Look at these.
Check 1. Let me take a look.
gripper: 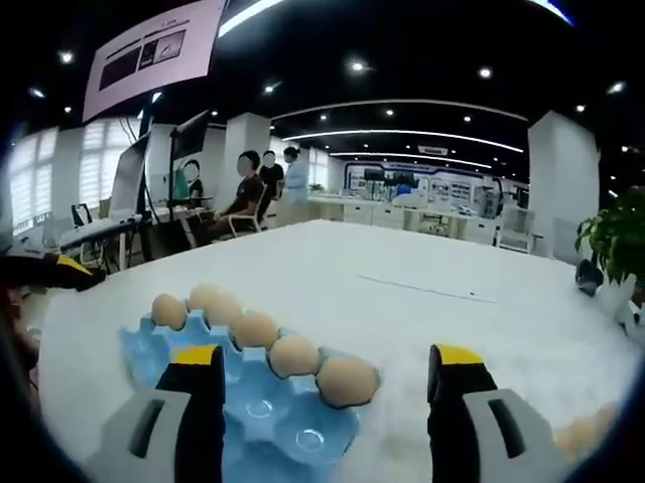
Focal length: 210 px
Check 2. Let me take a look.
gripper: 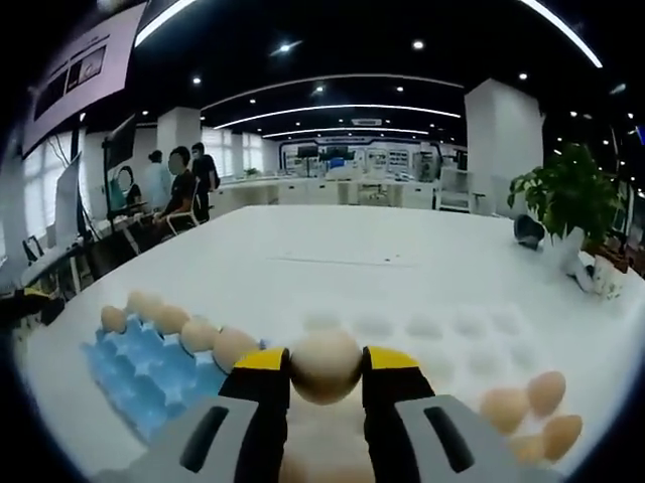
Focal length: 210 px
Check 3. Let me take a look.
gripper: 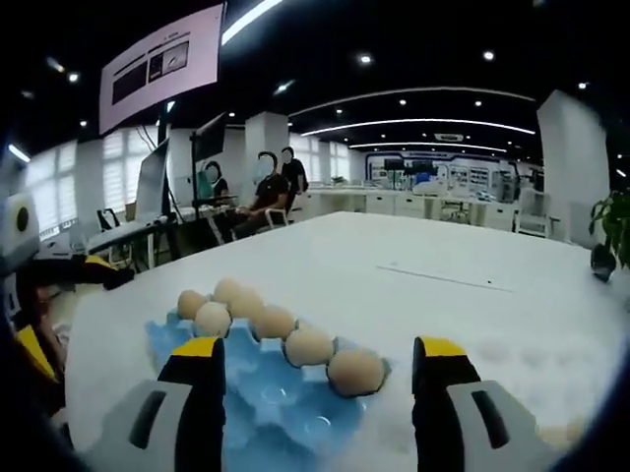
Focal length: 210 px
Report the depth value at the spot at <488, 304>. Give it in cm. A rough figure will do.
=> About 23 centimeters.
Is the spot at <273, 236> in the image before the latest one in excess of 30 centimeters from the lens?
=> Yep.
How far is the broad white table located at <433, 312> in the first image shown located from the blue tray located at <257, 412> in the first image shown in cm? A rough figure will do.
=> About 28 centimeters.
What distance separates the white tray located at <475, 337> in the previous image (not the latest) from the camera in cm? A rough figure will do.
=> About 20 centimeters.
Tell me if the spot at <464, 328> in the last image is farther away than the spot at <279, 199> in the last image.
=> Nope.
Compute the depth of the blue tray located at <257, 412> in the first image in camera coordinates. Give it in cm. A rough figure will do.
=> About 10 centimeters.
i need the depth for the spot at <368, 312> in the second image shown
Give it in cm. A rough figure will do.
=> About 27 centimeters.
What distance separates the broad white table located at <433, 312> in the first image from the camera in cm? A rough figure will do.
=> About 28 centimeters.
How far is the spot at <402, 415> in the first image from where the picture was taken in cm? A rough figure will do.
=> About 11 centimeters.
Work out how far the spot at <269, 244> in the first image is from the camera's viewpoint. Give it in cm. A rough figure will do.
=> About 61 centimeters.
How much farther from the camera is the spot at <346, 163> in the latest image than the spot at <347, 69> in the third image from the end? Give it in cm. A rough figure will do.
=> 330 centimeters.
